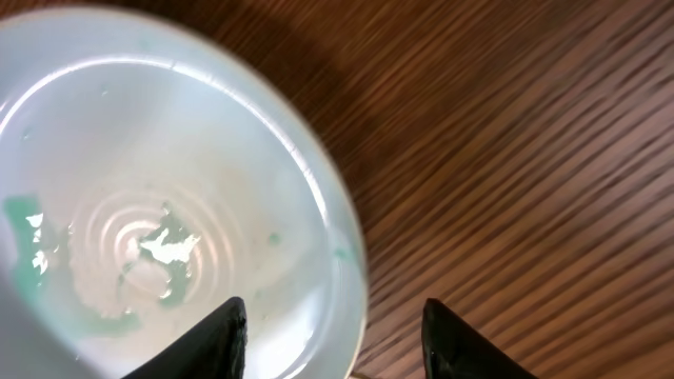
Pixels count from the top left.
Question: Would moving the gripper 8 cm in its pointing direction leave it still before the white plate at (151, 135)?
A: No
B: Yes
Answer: A: No

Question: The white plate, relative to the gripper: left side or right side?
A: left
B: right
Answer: A: left

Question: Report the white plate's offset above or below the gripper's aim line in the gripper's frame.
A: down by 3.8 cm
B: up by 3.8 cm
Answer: B: up by 3.8 cm

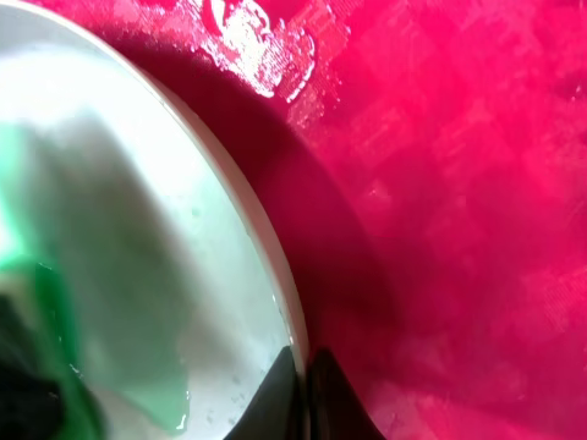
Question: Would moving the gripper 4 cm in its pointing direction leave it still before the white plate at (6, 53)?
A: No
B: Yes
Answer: B: Yes

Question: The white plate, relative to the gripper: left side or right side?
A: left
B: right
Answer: A: left

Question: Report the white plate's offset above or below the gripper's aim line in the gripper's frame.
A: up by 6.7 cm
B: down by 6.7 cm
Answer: A: up by 6.7 cm

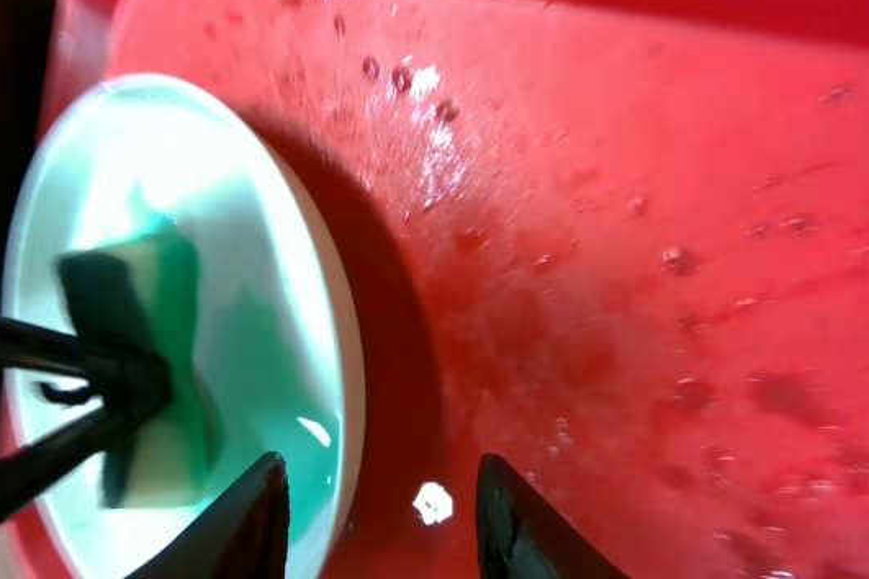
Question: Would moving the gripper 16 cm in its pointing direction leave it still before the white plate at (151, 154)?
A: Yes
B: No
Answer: B: No

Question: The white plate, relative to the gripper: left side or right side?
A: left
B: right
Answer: A: left

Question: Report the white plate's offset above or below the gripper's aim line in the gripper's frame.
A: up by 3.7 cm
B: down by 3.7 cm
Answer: A: up by 3.7 cm

